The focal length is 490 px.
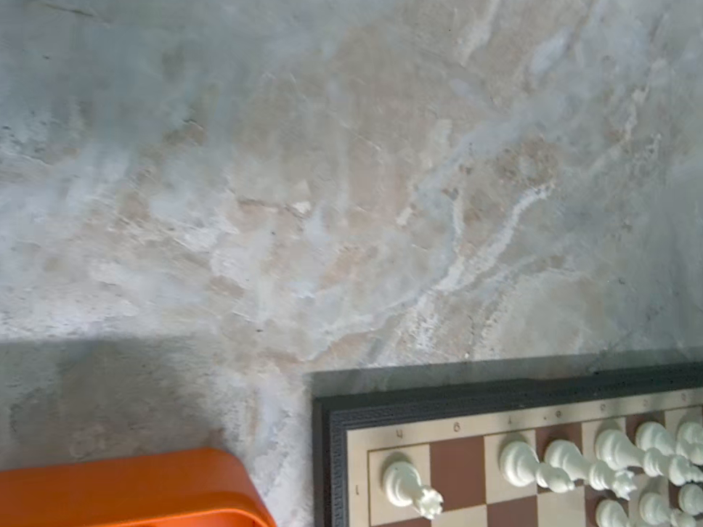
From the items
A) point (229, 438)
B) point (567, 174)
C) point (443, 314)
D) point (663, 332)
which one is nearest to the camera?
point (229, 438)

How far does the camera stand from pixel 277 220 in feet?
0.737

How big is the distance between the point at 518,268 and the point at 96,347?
8.40 inches

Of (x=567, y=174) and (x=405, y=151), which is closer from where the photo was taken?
(x=405, y=151)

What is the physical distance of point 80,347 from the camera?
18.9cm

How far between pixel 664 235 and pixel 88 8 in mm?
335

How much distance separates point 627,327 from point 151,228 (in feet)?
0.895

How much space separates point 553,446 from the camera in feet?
0.832

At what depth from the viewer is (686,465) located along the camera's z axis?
0.938 ft

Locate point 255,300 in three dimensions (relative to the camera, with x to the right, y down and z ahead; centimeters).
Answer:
(-4.4, 1.6, 21.8)

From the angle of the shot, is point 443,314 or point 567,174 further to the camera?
point 567,174

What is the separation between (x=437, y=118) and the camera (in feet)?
0.857

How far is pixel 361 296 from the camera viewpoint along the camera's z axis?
0.782ft

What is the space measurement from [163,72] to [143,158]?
0.037 metres

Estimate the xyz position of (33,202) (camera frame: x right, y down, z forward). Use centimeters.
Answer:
(-12.7, -2.3, 18.6)

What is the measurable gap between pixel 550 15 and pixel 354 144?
0.145 metres

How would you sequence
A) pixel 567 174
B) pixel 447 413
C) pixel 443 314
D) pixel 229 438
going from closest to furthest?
pixel 229 438 < pixel 447 413 < pixel 443 314 < pixel 567 174

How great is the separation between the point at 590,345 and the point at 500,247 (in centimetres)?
8.1

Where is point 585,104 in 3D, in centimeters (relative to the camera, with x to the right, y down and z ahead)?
(13.4, -8.6, 30.1)

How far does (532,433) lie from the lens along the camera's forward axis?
0.833 feet

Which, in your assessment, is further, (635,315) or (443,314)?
(635,315)

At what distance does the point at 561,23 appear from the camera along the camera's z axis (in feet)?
0.974

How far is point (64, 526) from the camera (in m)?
0.135
